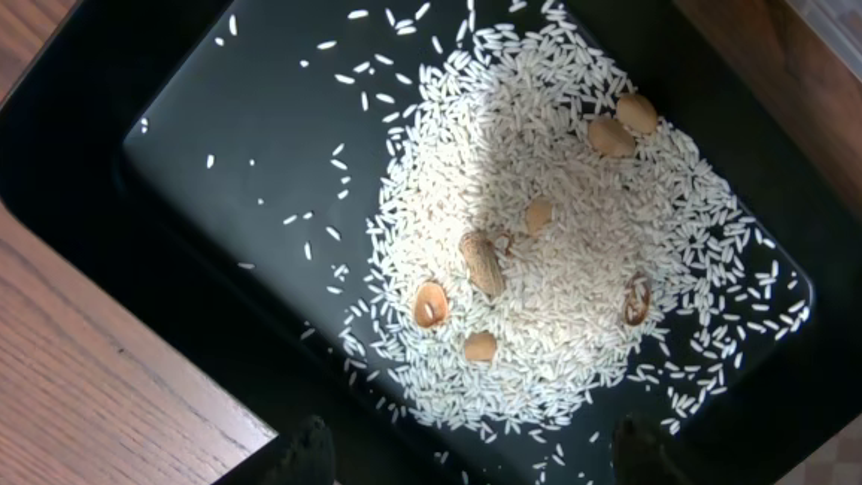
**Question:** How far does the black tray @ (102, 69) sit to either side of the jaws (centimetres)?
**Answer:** 11.8 left

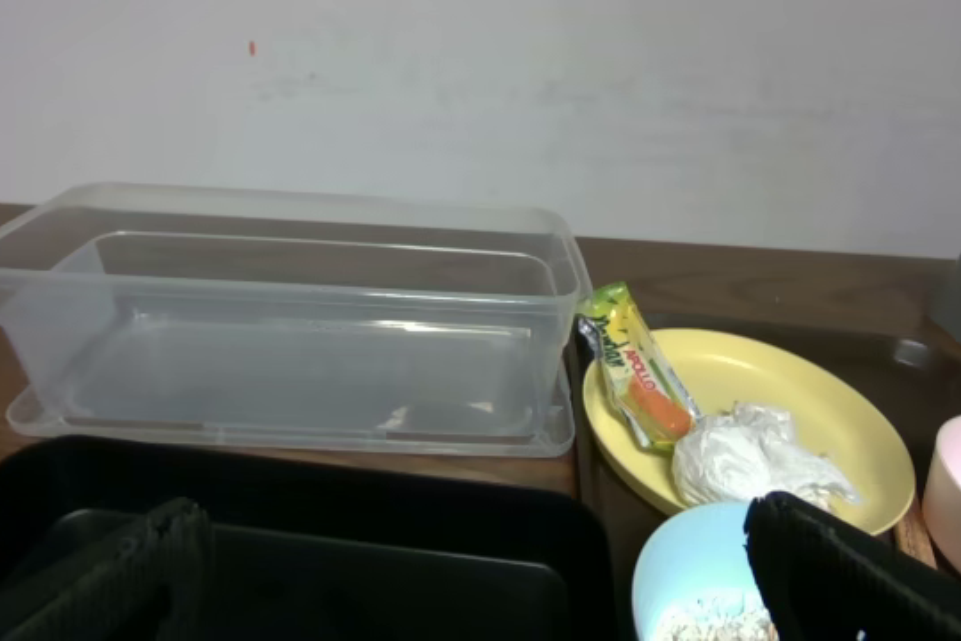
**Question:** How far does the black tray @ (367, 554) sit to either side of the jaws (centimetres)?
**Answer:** 5.1 left

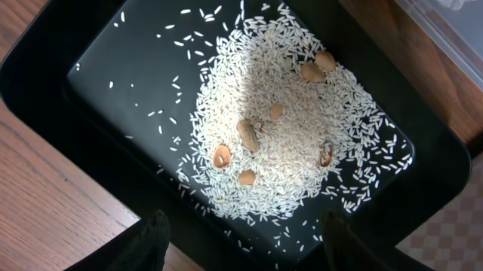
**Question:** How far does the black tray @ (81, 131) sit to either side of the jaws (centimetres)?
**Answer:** 12.0 left

